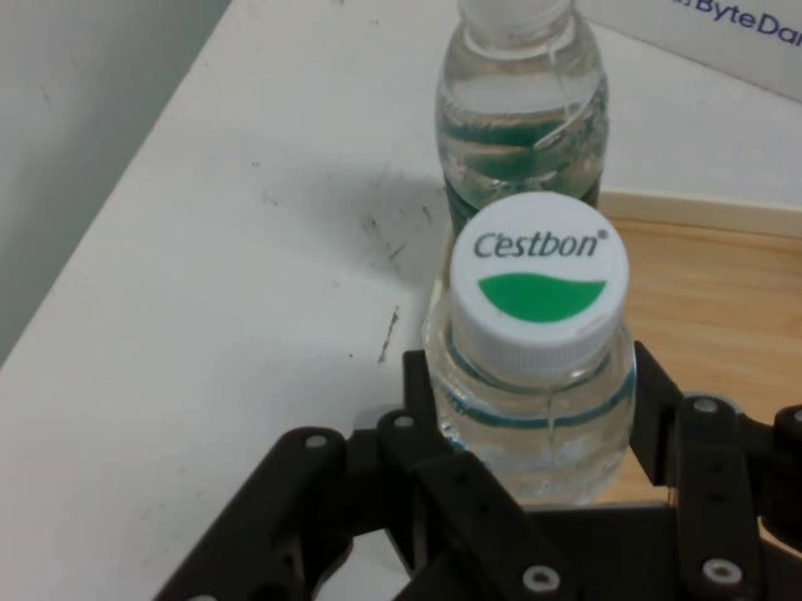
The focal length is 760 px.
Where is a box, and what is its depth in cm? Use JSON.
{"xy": [747, 38], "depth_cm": 37.6}
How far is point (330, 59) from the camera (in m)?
0.442
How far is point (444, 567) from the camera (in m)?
0.104
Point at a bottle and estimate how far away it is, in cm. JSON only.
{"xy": [521, 88], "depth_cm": 22.4}
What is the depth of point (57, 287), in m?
0.404
